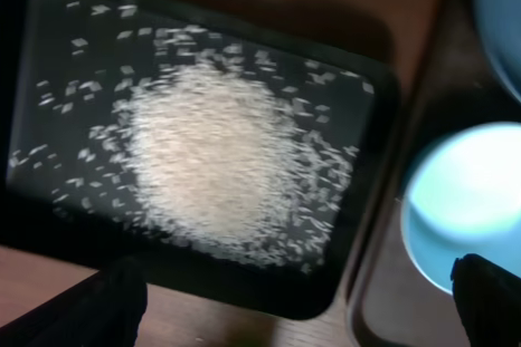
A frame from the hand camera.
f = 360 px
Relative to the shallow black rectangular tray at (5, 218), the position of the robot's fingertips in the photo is lower.
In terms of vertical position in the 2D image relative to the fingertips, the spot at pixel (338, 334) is further down.
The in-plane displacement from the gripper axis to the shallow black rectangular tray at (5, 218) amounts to 21.6 cm to the left and 9.2 cm down.
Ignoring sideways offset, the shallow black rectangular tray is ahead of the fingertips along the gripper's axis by 14.4 cm.
